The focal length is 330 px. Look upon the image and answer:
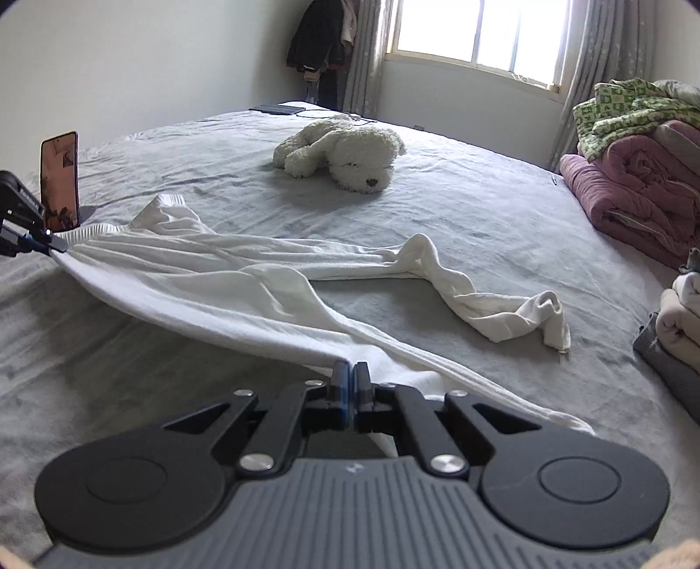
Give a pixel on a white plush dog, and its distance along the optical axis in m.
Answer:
[350, 153], 0.529 m

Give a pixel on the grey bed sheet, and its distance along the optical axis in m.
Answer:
(481,228), 0.502 m

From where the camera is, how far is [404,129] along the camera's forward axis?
130.7 centimetres

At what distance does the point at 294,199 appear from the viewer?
490 millimetres

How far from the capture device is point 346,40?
191.7 centimetres

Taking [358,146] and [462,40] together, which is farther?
[462,40]

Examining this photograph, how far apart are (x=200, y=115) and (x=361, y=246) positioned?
6.503 feet

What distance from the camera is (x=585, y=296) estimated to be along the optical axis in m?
0.372

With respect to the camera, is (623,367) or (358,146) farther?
(358,146)

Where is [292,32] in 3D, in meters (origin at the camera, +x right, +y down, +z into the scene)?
(-0.465, -2.042, 1.942)

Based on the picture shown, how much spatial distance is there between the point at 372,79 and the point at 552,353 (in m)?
2.516

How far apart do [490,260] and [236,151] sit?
2.088ft

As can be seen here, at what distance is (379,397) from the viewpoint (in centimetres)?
9.8

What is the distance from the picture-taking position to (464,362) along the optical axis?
0.256 m

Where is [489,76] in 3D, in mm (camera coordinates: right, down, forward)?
(1006, -1566, 1845)

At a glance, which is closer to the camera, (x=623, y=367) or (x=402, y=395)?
(x=402, y=395)

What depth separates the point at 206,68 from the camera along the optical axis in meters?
1.565

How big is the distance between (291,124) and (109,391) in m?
1.157

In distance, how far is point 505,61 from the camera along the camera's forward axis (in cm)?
182.6
